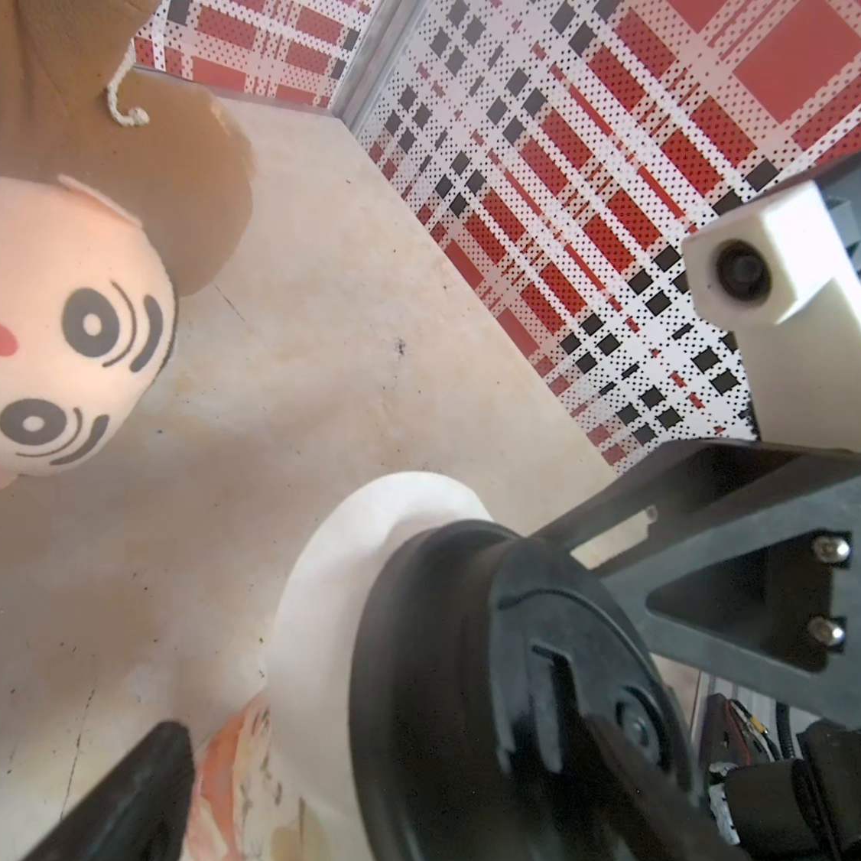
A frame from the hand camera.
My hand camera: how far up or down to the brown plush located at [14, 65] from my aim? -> up: 13 cm
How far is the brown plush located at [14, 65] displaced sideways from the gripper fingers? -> left: 16 cm
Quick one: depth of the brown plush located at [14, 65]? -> about 22 cm
